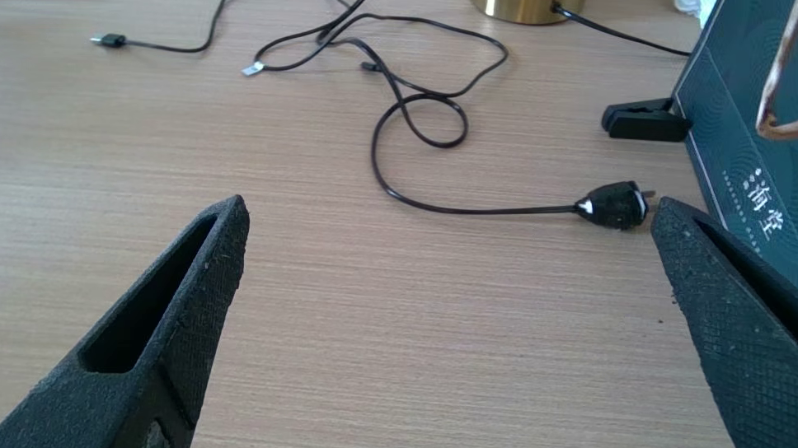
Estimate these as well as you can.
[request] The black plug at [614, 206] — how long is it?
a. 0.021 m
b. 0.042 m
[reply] b
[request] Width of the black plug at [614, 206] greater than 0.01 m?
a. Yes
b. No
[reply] a
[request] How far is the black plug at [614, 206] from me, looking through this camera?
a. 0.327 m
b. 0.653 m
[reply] a
